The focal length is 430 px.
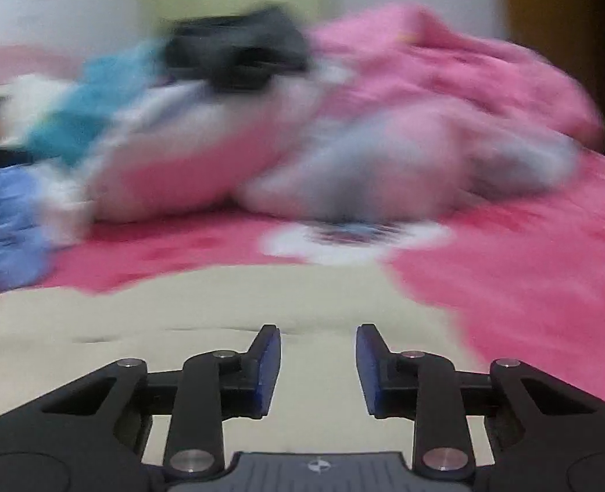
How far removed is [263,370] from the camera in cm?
10.0

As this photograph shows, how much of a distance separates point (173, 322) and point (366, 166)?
0.368 metres

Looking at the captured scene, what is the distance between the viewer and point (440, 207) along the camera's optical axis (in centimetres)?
59.2

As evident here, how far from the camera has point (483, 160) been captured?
59.3 cm

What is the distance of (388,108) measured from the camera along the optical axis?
0.724m

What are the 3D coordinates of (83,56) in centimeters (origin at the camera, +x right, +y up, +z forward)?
(-105.1, 88.4, 172.8)

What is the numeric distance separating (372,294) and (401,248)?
0.705 feet

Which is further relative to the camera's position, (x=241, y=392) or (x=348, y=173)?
(x=348, y=173)

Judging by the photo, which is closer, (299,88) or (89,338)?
(89,338)

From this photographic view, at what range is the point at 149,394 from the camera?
3.39 inches

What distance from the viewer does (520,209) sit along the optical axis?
1.926 ft

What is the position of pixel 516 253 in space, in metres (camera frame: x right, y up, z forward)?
(0.245, -0.010, 0.454)

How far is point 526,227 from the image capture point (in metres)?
0.524

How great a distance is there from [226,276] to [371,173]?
296 millimetres

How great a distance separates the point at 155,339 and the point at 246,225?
39.3 cm

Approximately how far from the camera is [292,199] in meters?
0.643

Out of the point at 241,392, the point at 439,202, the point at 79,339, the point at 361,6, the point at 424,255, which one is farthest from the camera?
the point at 361,6

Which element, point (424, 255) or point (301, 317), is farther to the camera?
point (424, 255)

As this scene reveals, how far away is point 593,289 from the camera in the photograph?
13.65 inches

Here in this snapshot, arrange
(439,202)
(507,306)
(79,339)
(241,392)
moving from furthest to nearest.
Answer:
1. (439,202)
2. (507,306)
3. (79,339)
4. (241,392)

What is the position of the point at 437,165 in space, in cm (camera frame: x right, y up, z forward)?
(18.2, 10.8, 55.9)

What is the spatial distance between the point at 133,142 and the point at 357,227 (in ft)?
1.185

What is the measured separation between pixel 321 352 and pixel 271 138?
455mm
